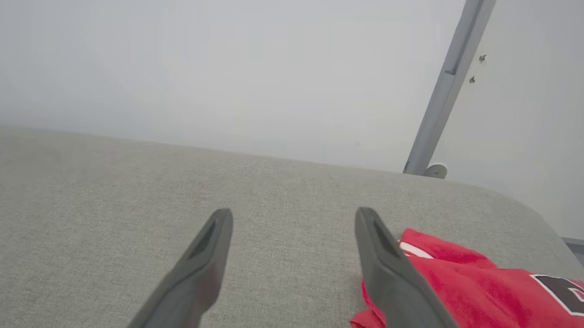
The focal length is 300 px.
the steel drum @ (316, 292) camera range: steel drum not found
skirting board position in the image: not in the image
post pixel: (455, 64)
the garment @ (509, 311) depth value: 7.8 inches
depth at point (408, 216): 13.2 inches
